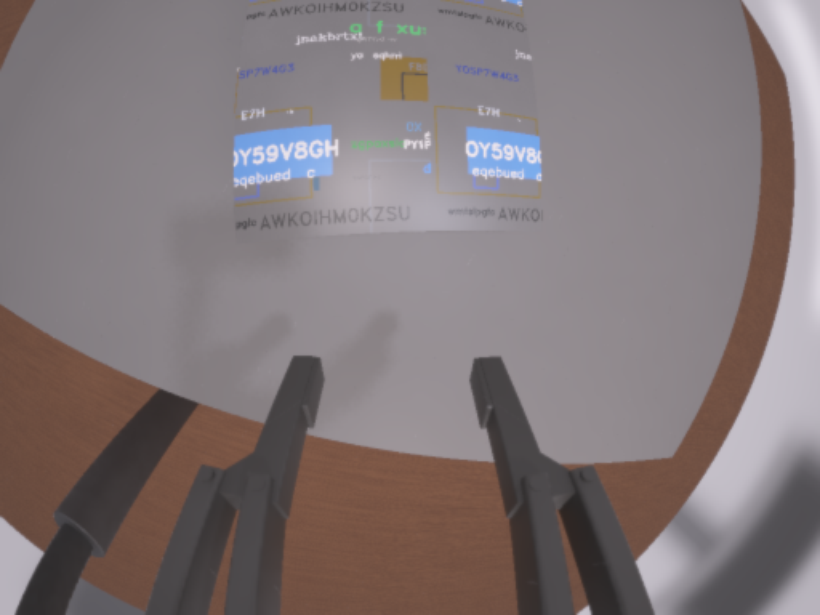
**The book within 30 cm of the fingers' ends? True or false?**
True

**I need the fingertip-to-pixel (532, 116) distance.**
Approx. 14.9 cm

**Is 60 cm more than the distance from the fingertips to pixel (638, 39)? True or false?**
True

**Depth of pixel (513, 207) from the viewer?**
Approx. 15.7 cm

